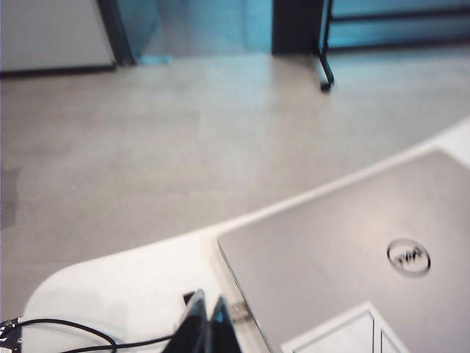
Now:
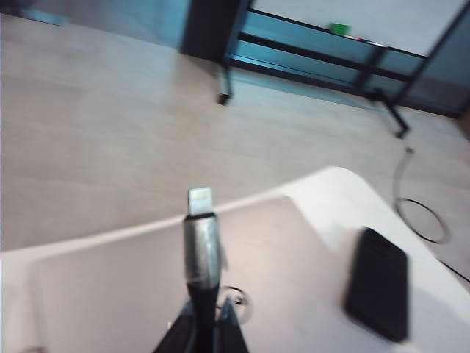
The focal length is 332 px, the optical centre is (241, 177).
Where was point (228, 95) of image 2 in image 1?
[329, 81]
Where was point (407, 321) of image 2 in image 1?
out of view
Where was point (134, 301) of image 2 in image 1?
[309, 260]
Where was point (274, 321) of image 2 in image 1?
[460, 269]
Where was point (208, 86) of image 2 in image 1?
[307, 78]
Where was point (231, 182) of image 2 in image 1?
[352, 166]
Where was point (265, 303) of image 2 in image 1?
[444, 253]
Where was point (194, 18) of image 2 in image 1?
[281, 17]
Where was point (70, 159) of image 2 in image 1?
[201, 174]
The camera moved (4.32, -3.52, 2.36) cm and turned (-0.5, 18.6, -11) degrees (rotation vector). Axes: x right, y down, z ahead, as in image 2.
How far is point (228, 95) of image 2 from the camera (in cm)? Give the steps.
Same point in image 1: (329, 81)
Lens distortion: small
With the camera's turn undone = (329, 81) rotated by (0.5, -18.6, 11) degrees = (236, 89)
Disparity in x = 236 - 228 = 8 px, too small to triangulate
Estimated depth ~ 187.2 cm
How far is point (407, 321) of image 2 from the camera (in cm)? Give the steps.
Same point in image 1: out of view, so can't triangulate
Estimated depth ~ 39.3 cm
